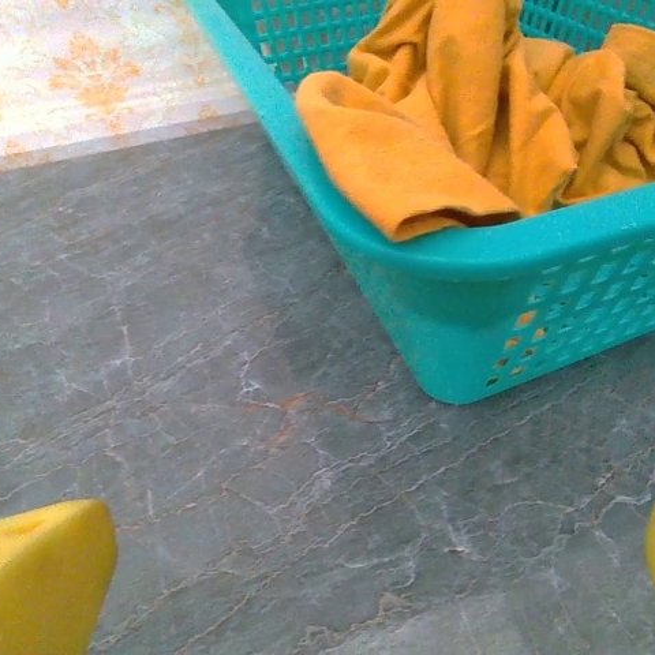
EE-frame vertical error the teal lattice basket @ column 550, row 292: 0.017 m up
the teal lattice basket @ column 550, row 292 left-right relation to gripper: right
the teal lattice basket @ column 550, row 292 ahead of fingertips along the gripper's pointing direction: 0.064 m
